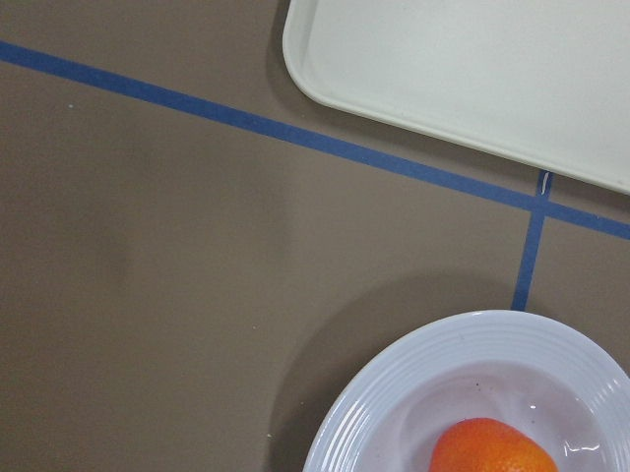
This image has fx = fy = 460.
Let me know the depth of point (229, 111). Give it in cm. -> 26.6
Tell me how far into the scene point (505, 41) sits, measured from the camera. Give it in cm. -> 29.4
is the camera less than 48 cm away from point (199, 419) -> Yes
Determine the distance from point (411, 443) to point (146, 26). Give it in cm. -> 28.9
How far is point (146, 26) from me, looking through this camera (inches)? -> 10.2
